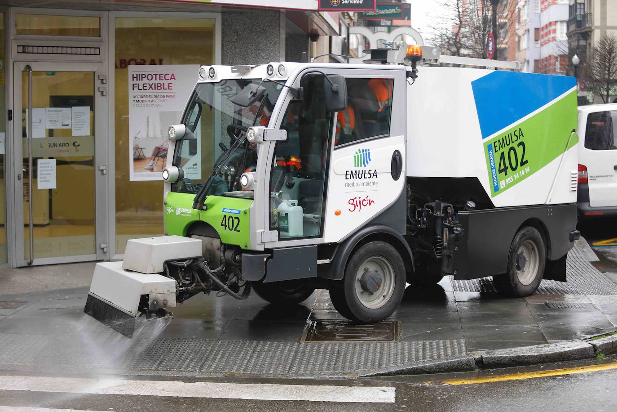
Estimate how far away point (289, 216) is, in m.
6.80
